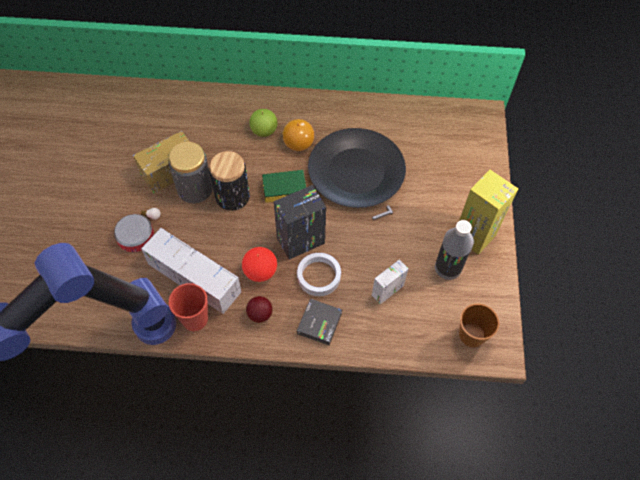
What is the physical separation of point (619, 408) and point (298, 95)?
1.391 m

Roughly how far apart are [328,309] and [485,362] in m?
0.346

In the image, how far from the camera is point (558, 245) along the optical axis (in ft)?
7.940

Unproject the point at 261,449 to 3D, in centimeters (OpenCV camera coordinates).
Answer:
(-17.7, 63.3, 205.7)

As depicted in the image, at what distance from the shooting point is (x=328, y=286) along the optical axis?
1476 millimetres

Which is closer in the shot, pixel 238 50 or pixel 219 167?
pixel 219 167

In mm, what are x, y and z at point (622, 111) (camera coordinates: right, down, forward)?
(1214, -516, 2730)

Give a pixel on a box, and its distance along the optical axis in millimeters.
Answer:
(192, 269), 1438 millimeters

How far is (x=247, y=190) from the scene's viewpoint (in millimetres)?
1569

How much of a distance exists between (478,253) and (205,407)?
104.2 cm

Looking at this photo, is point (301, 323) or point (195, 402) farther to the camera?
point (195, 402)

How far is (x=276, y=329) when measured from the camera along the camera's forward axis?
145.1 cm

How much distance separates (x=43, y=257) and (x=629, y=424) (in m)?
1.813

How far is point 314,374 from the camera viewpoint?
85.62 inches

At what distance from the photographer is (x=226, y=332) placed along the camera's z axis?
1446 millimetres

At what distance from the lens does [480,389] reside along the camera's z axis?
215.6 cm

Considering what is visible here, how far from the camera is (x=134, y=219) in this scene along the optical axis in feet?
5.057

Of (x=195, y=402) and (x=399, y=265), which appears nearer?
(x=399, y=265)
